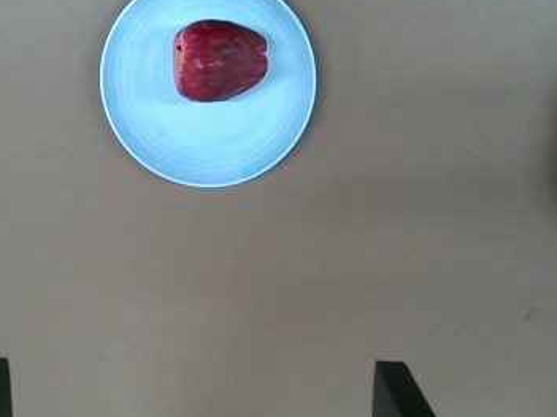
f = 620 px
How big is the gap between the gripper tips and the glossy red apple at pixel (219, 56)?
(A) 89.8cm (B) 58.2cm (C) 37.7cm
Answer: C
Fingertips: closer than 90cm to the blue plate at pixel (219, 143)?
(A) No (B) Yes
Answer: B
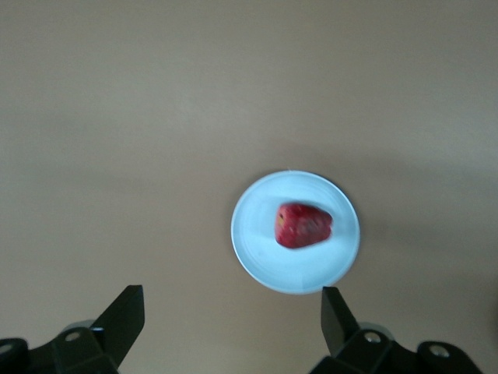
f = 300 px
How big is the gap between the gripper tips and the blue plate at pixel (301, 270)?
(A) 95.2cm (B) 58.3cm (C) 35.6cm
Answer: C
